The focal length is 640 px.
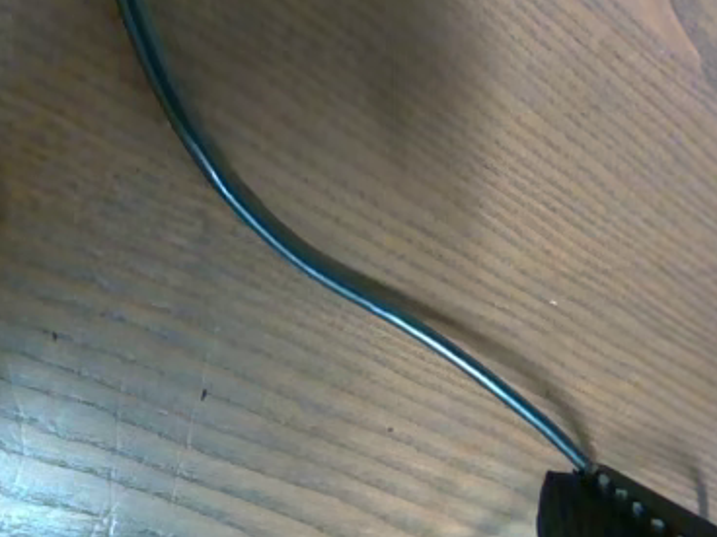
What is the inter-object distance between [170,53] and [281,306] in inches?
2.54

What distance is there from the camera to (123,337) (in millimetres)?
139

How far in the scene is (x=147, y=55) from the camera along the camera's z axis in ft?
0.420

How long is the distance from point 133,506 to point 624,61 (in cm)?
18.3

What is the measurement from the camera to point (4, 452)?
0.131 meters

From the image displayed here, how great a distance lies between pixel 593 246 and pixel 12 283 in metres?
0.164

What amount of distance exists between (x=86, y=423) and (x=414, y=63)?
0.118 meters

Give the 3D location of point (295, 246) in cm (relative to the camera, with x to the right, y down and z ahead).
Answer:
(-1.6, -0.5, 15.5)

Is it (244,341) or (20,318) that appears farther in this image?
(244,341)

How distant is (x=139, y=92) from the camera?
0.130m

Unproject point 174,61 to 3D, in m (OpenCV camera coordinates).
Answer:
(-0.040, -0.045, 0.132)

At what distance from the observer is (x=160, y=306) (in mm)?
142

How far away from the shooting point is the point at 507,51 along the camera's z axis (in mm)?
174

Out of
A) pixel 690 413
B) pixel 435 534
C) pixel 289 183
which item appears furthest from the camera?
pixel 690 413

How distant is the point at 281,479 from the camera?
168mm

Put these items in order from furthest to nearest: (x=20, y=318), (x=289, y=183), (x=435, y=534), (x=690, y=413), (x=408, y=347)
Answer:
1. (x=690, y=413)
2. (x=435, y=534)
3. (x=408, y=347)
4. (x=289, y=183)
5. (x=20, y=318)

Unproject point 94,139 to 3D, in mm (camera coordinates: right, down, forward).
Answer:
(-56, -27, 127)

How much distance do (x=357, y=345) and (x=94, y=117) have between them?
0.087 m

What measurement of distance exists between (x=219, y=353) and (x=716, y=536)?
0.105m

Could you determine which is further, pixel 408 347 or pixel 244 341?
pixel 408 347

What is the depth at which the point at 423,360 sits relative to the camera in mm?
182

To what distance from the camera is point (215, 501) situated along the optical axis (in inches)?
6.27

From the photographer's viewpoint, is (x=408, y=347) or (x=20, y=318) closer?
(x=20, y=318)
